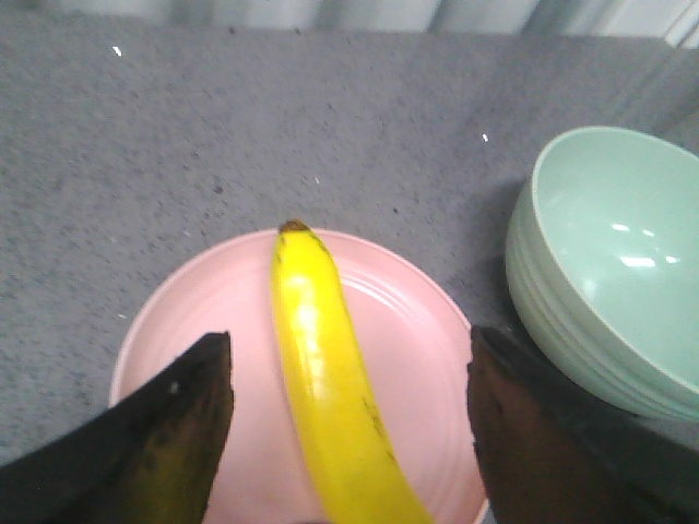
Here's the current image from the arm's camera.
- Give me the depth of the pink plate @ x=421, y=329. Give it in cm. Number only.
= 32.2
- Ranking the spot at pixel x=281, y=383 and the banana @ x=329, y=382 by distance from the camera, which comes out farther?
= spot at pixel x=281, y=383
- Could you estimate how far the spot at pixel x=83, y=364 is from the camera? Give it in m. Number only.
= 0.269
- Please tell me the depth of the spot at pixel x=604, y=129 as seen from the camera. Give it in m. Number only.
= 0.353
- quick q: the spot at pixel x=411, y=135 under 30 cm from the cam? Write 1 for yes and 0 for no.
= 0
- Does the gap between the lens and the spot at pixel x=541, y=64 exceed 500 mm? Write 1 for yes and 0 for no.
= 1
